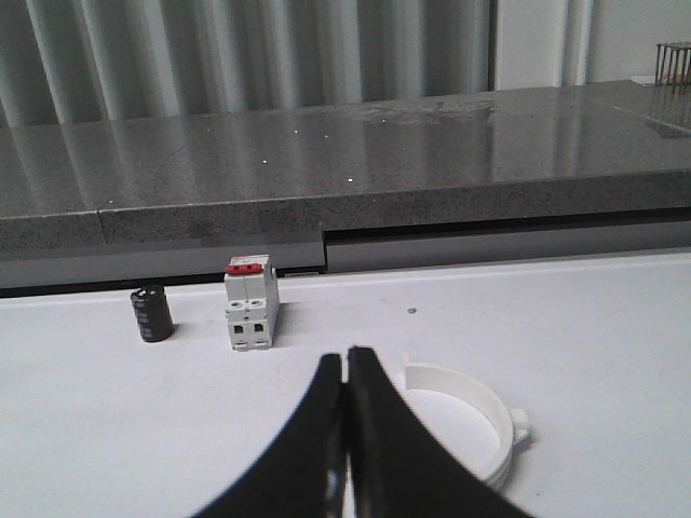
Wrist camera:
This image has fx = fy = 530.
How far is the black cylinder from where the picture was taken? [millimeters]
481
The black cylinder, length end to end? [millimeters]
52
